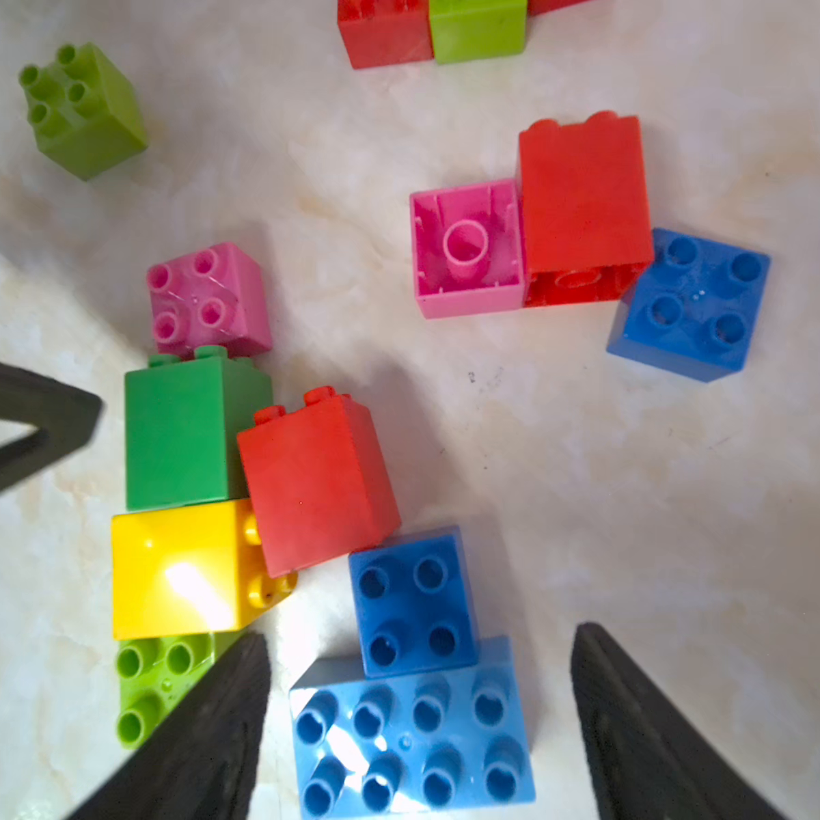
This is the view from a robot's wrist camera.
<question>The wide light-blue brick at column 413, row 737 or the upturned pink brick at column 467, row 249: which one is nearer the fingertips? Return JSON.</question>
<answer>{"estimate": "wide light-blue brick"}</answer>
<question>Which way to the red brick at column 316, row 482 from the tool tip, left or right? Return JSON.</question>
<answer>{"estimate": "left"}</answer>
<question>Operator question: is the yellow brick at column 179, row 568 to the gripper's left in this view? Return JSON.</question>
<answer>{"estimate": true}</answer>
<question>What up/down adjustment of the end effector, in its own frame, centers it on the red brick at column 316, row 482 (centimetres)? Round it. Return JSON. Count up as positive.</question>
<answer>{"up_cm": 1}</answer>
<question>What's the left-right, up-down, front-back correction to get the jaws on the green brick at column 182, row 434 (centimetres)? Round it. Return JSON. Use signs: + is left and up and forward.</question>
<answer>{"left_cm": 7, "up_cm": 2, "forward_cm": 5}</answer>
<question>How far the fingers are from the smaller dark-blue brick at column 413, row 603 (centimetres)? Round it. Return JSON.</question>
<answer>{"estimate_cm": 4}</answer>
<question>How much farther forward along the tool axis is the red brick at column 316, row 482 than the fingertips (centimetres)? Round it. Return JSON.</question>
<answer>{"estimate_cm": 4}</answer>
